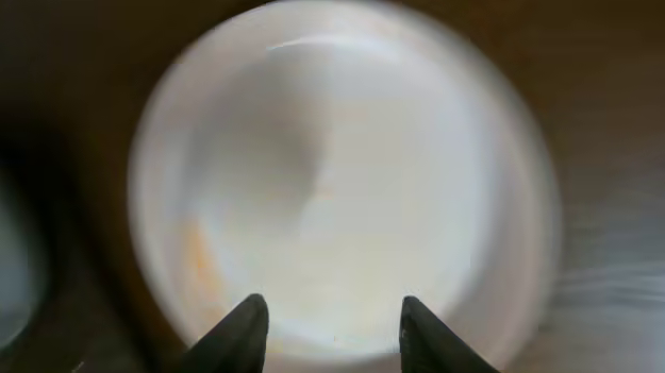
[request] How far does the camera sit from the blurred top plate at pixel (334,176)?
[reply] 16.5 centimeters
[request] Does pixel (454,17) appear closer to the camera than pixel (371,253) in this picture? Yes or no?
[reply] Yes
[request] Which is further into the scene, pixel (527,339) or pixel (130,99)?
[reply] Pixel (130,99)
